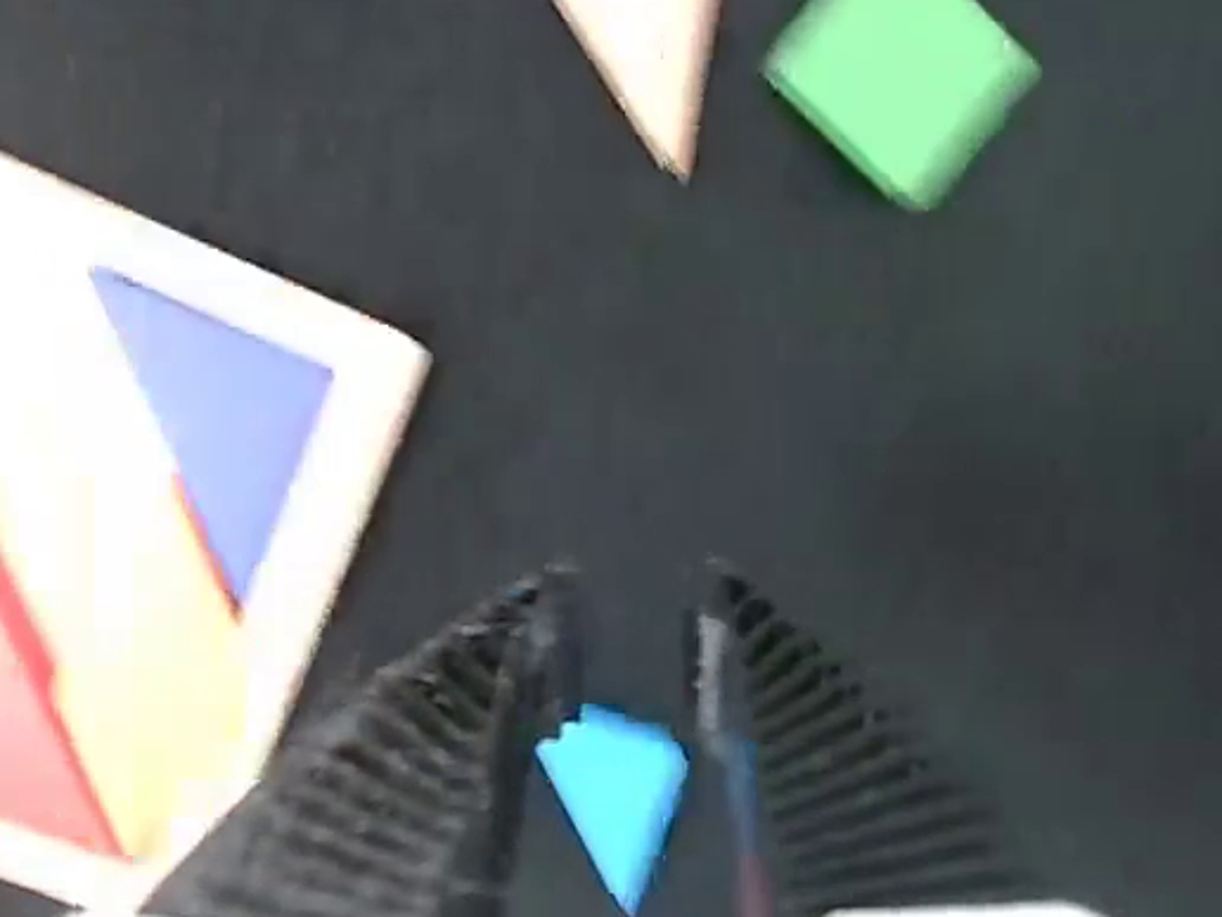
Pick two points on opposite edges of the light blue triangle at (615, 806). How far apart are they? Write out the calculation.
Actual size ≈ 2.6 cm
Opposite edges: (574, 829), (688, 766)
Size in the image = √((688 - 574)² + (829 - 766)²) = 130 px
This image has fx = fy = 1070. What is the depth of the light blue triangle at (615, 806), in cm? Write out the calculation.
Distance = focal length · actual size / size in the image = 1070 · 2.6 / 130 = 21.4 cm
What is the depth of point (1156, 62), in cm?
22.2
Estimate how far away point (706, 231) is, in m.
0.212
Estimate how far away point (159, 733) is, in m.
0.202
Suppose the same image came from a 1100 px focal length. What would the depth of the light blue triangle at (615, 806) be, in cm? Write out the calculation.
Distance = focal length · actual size / size in the image = 1100 · 2.6 / 130 = 22.0 cm
